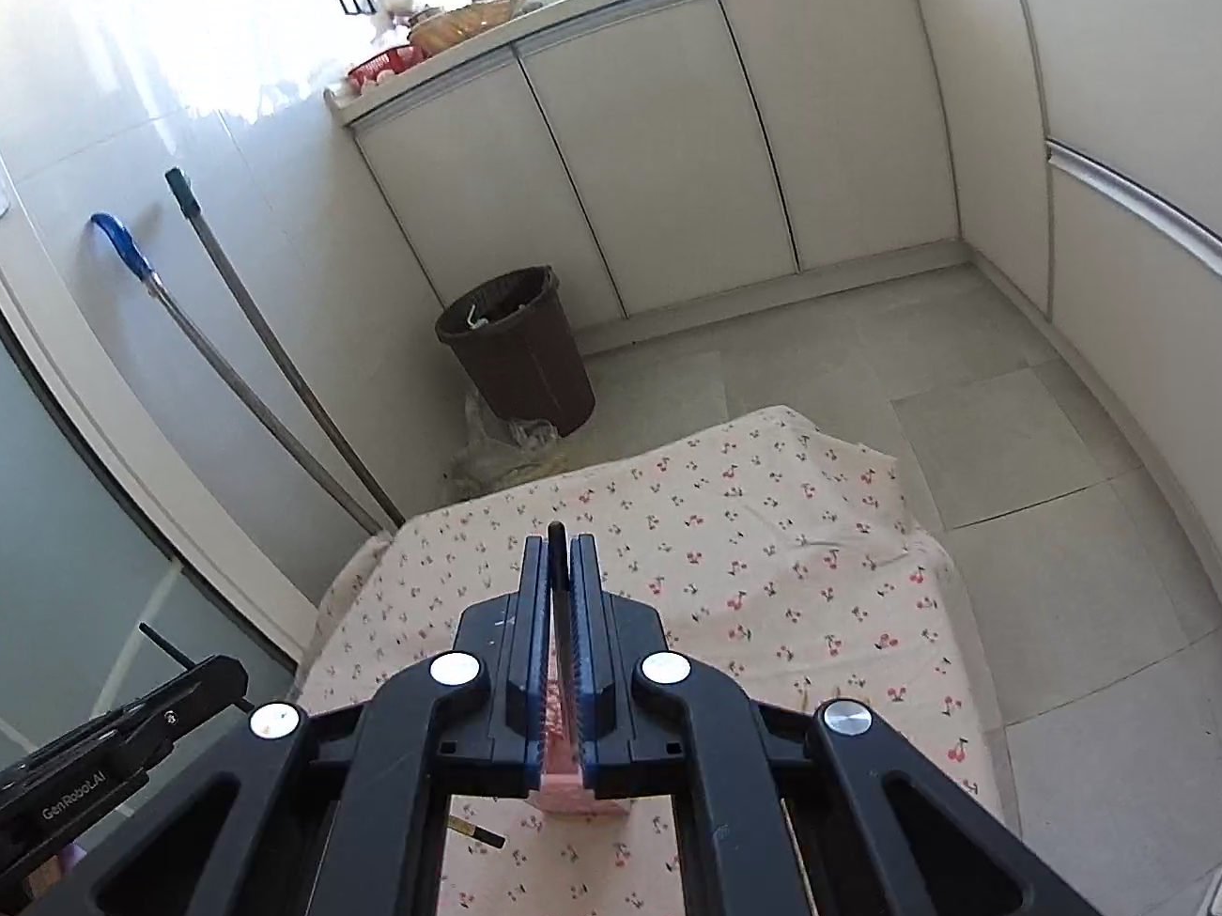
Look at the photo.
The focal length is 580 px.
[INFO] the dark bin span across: 21.3 cm
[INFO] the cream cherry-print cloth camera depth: 44.1 cm
